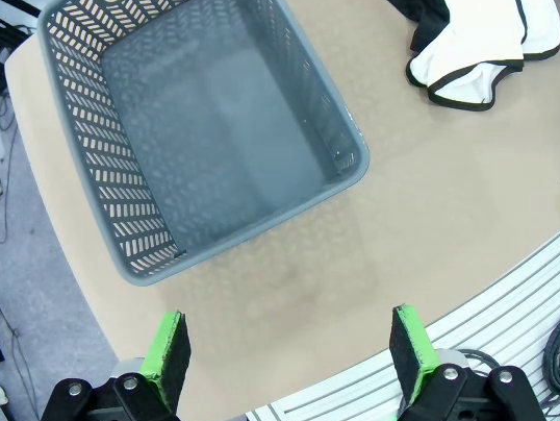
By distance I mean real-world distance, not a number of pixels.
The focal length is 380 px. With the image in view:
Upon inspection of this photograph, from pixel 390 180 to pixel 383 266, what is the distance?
9.4 cm

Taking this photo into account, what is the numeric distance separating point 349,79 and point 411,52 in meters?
0.085

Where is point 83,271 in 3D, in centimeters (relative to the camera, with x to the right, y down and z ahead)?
(-24.4, 7.8, 42.2)

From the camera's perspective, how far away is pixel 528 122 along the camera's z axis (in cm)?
38.5

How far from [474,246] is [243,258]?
0.264m

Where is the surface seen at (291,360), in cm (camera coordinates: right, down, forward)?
(1.4, 17.1, 40.8)

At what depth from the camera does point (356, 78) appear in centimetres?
40.0

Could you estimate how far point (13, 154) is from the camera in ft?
4.464

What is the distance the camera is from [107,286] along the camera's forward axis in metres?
0.421

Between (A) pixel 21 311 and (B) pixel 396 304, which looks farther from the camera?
(A) pixel 21 311

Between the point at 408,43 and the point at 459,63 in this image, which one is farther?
the point at 408,43

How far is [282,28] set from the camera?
1.017 feet

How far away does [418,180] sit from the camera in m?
0.396

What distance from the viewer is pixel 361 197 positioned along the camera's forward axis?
0.401m

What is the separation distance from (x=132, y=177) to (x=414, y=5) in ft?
1.242

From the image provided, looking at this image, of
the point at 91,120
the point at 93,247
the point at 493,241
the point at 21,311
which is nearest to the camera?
the point at 91,120

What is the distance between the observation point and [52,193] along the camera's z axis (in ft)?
1.394

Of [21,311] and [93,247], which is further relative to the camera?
[21,311]

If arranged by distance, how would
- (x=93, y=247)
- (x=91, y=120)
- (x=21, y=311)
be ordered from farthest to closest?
(x=21, y=311) > (x=93, y=247) > (x=91, y=120)

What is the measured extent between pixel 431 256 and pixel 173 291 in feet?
0.968

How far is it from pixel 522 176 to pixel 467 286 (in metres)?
0.147

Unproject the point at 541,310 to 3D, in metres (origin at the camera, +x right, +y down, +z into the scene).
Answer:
(0.449, 0.175, 0.521)

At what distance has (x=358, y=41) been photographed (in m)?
0.399
